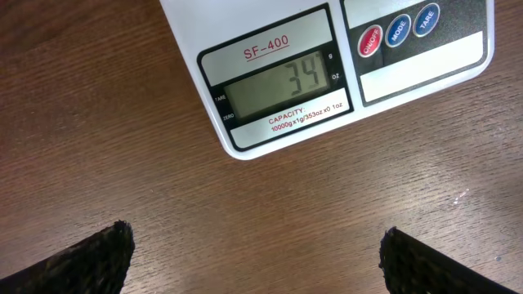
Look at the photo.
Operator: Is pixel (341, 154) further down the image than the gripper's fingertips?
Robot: no
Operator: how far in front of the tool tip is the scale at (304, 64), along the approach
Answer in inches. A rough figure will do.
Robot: 3
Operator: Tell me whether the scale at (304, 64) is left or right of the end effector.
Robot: right
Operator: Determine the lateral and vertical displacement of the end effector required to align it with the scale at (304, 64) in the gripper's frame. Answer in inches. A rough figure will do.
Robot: right: 1, up: 2
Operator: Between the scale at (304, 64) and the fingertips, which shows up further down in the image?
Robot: the fingertips
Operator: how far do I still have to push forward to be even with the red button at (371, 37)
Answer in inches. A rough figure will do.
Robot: 3
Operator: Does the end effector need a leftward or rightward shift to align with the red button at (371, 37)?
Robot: right
